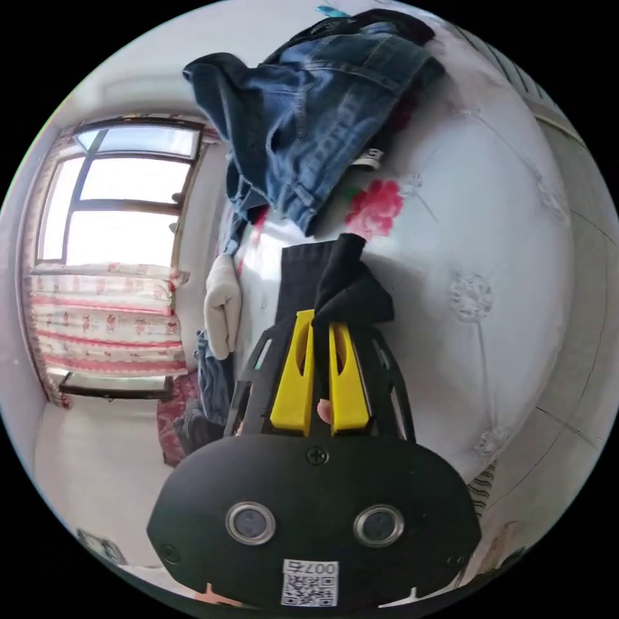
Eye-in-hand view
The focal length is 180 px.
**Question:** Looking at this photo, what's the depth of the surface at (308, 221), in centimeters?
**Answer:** The depth is 22.9 centimeters.

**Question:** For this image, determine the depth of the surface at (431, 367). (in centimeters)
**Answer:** Somewhere near 12.3 centimeters.

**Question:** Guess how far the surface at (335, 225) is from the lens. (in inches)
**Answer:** Close to 8.8 inches.

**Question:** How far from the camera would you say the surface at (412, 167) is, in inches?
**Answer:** It's about 5.0 inches away.

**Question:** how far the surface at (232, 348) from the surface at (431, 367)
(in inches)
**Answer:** Approximately 24.8 inches.

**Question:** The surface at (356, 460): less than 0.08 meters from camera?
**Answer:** Yes

